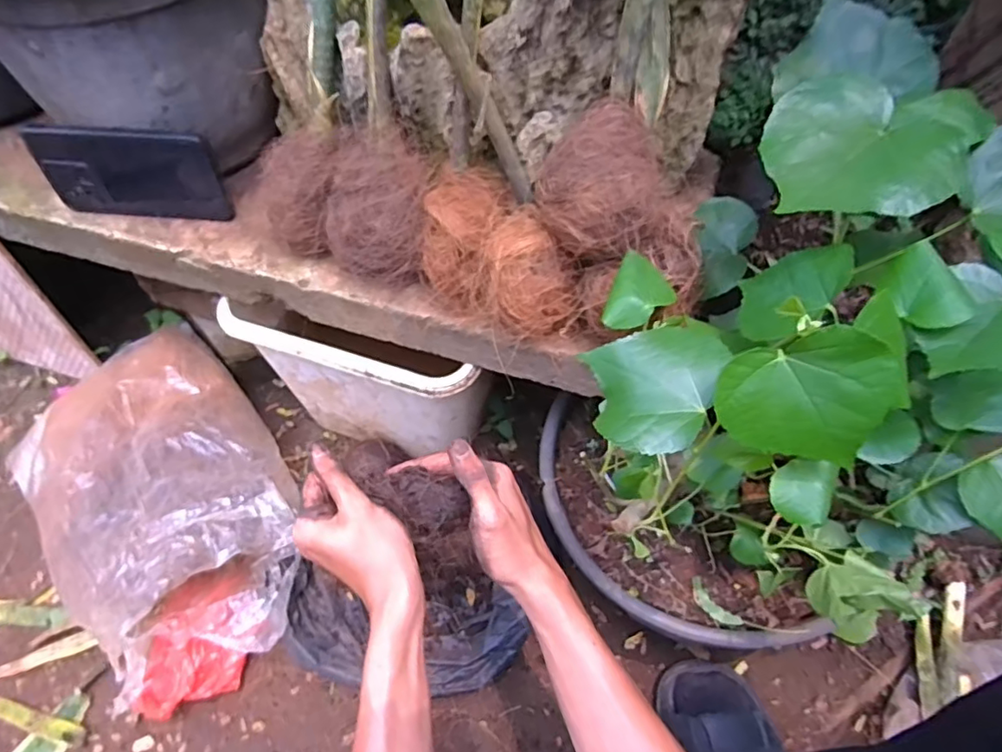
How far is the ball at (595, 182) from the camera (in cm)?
40.2
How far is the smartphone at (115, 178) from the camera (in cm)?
53.6
